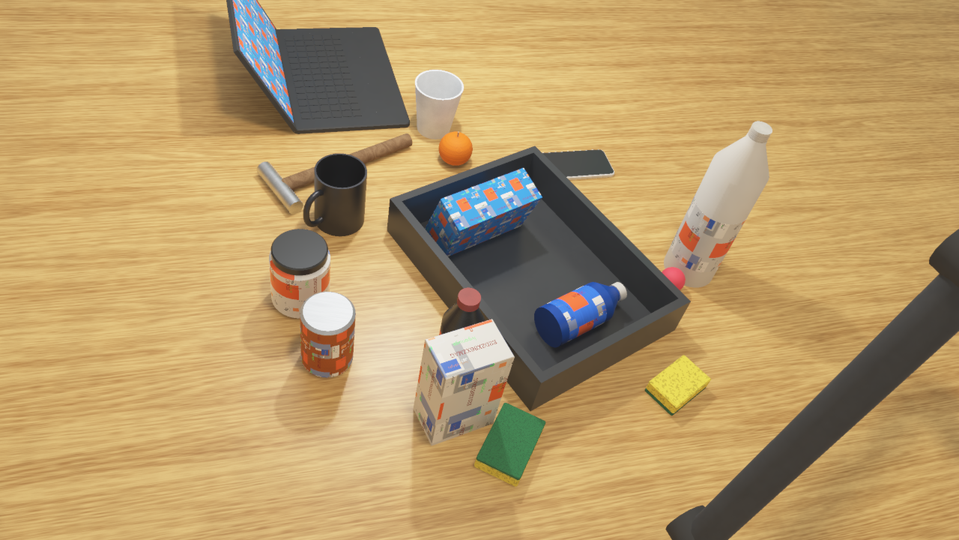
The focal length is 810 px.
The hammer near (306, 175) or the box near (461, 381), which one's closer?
box
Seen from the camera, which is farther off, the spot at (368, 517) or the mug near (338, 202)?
mug near (338, 202)
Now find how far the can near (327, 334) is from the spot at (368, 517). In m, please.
0.240
